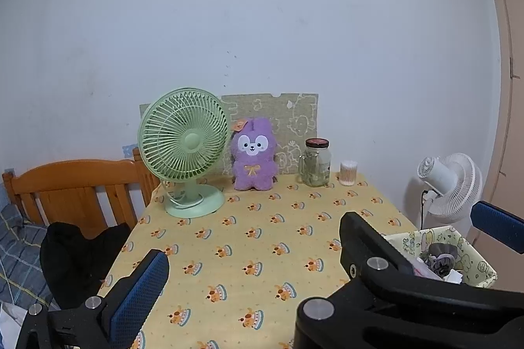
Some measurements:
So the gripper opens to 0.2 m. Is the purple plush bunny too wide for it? No
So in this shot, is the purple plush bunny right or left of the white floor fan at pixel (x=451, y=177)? Left
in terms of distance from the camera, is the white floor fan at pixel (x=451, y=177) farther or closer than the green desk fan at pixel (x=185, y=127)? Farther
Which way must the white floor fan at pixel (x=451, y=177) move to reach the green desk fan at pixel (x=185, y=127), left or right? Left
